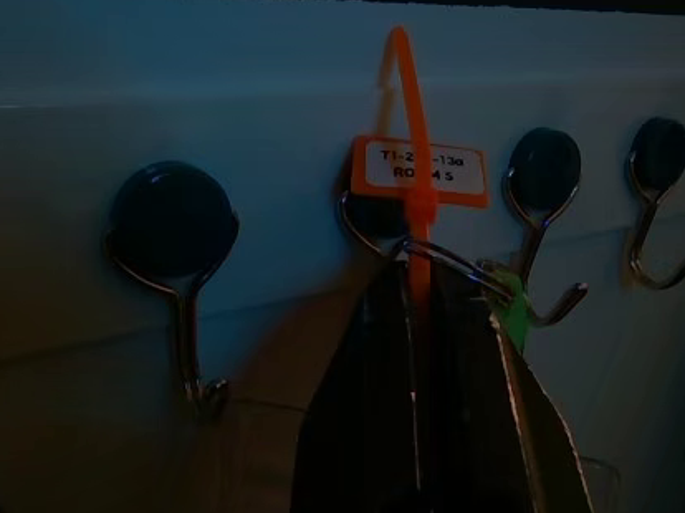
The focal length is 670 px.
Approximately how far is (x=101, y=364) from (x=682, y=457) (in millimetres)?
202

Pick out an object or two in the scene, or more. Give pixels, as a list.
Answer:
- hook (388, 239)

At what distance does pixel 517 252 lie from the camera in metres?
0.156

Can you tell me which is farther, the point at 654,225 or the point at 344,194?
the point at 654,225

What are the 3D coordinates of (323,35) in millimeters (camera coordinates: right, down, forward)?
(-3, -40, 119)

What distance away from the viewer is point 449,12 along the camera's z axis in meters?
0.133

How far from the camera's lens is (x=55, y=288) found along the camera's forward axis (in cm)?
10.5

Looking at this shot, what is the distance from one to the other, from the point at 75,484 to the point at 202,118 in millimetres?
65

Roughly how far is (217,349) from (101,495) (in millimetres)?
31

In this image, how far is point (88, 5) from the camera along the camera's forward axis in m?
0.100

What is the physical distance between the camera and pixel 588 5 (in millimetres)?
152

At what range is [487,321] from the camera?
0.288 feet

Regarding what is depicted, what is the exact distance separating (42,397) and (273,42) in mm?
70

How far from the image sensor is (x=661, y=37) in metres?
0.166

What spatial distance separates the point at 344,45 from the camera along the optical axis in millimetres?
122

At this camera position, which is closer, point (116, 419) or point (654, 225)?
point (116, 419)

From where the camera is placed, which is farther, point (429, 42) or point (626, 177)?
point (626, 177)

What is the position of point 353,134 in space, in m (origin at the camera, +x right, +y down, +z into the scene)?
(0.002, -0.023, 0.125)
